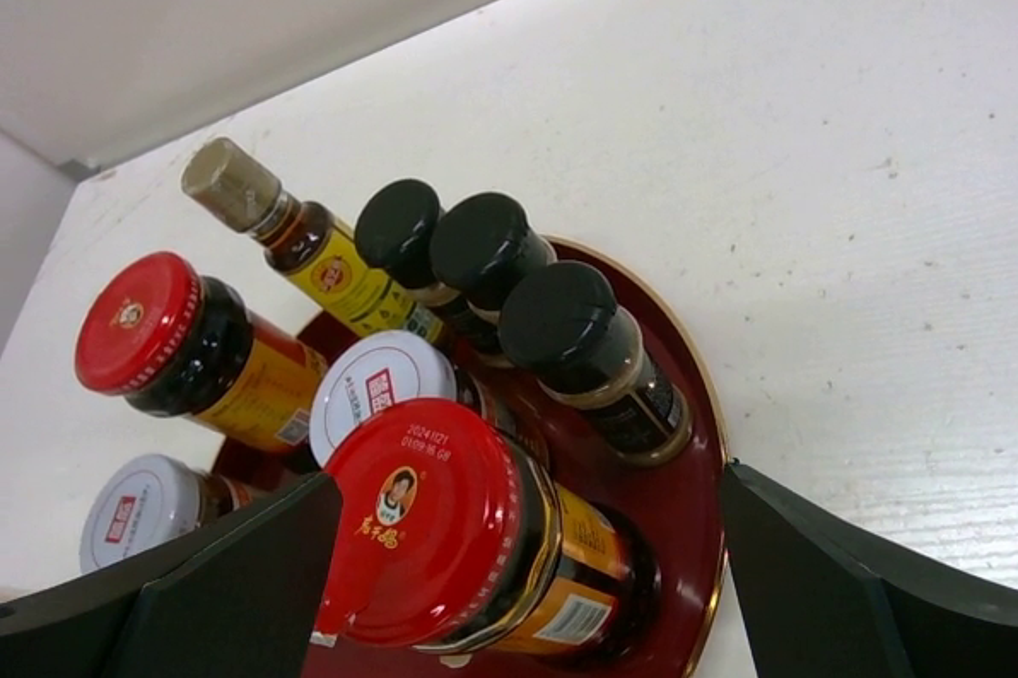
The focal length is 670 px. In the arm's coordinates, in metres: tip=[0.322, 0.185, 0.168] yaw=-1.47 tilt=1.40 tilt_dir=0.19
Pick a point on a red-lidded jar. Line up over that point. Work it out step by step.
Red-lidded jar: at (465, 554)
Going straight down, the gripper lands at: (701, 600)
Offset right in the picture ≈ -0.021 m
Offset up in the picture ≈ -0.011 m (measured in the arm's xy plane; from this camera angle, the point appears above the landing spot)
Picture right, in the arm's axes = (cos(yaw), sin(yaw)) = (cos(-1.47), sin(-1.47)) = (0.101, -0.995)
Picture up, in the arm's axes = (-sin(yaw), cos(yaw)) = (0.995, 0.101)
Move = offset right × picture right + offset up × picture up = -0.021 × (0.101, -0.995) + (-0.011) × (0.995, 0.101) = (-0.013, 0.020) m
New position = tip + move = (0.322, 0.185) + (-0.013, 0.020) = (0.309, 0.205) m
Distance to move = √((-0.013)² + 0.020²) = 0.024 m
Lined up before the move (within 0.02 m)? 0.024 ≥ 0.02, so no
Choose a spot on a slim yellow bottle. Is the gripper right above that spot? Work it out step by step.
Slim yellow bottle: at (310, 246)
Going straight down, the gripper lands at: (701, 600)
Offset right in the picture ≈ -0.125 m
Offset up in the picture ≈ 0.142 m
Picture right, in the arm's axes = (cos(yaw), sin(yaw)) = (cos(-1.47), sin(-1.47)) = (0.101, -0.995)
Picture up, in the arm's axes = (-sin(yaw), cos(yaw)) = (0.995, 0.101)
Move = offset right × picture right + offset up × picture up = -0.125 × (0.101, -0.995) + 0.142 × (0.995, 0.101) = (0.129, 0.139) m
New position = tip + move = (0.322, 0.185) + (0.129, 0.139) = (0.451, 0.324) m
Distance to move = √(0.129² + 0.139²) = 0.190 m
Lined up (within 0.02 m)? 0.190 ≥ 0.02, so no
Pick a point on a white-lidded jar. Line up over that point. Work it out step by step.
White-lidded jar: at (393, 366)
Going straight down, the gripper lands at: (701, 600)
Offset right in the picture ≈ -0.082 m
Offset up in the picture ≈ 0.077 m
Picture right, in the arm's axes = (cos(yaw), sin(yaw)) = (cos(-1.47), sin(-1.47)) = (0.101, -0.995)
Picture up, in the arm's axes = (-sin(yaw), cos(yaw)) = (0.995, 0.101)
Move = offset right × picture right + offset up × picture up = -0.082 × (0.101, -0.995) + 0.077 × (0.995, 0.101) = (0.068, 0.089) m
New position = tip + move = (0.322, 0.185) + (0.068, 0.089) = (0.390, 0.274) m
Distance to move = √(0.068² + 0.089²) = 0.112 m
Lined up before the move (within 0.02 m)? 0.112 ≥ 0.02, so no
